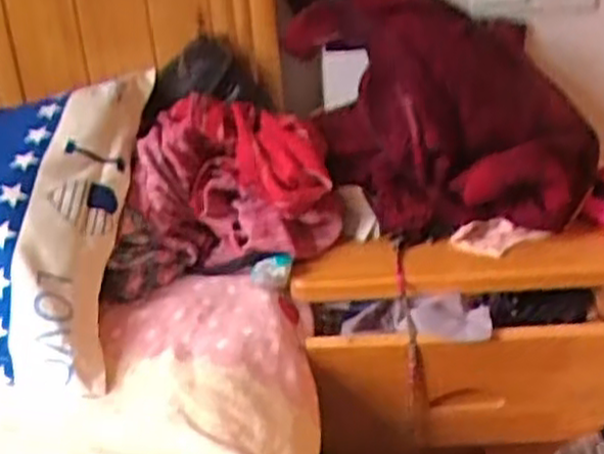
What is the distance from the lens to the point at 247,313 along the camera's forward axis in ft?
3.069

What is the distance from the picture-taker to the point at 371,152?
1.029 metres

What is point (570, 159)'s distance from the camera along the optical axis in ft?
3.492

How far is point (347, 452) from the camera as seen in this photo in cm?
107.4

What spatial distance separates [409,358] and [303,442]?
0.175 metres

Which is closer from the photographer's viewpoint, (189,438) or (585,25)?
(189,438)

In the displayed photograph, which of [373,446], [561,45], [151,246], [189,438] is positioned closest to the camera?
[189,438]

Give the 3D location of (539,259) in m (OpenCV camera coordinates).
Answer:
(0.290, 0.039, 0.981)

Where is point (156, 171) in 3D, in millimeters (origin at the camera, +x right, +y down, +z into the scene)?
(-175, -67, 974)

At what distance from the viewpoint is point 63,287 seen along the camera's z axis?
84.9cm

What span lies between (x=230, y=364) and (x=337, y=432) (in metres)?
0.257

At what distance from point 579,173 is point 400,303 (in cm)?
30.4

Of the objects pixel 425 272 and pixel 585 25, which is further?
pixel 585 25

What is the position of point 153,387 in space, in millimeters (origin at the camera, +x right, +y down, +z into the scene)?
(-151, 163, 808)

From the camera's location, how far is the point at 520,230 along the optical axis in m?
1.000

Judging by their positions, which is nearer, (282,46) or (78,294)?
(78,294)

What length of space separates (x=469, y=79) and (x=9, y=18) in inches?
23.53

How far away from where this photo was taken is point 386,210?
3.329 feet

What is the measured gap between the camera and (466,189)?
38.94 inches

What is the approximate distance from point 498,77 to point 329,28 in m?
0.242

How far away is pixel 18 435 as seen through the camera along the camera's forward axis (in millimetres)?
778

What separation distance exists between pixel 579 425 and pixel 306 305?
1.239 feet

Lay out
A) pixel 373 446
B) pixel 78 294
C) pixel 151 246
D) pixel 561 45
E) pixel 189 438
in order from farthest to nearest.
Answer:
1. pixel 561 45
2. pixel 373 446
3. pixel 151 246
4. pixel 78 294
5. pixel 189 438
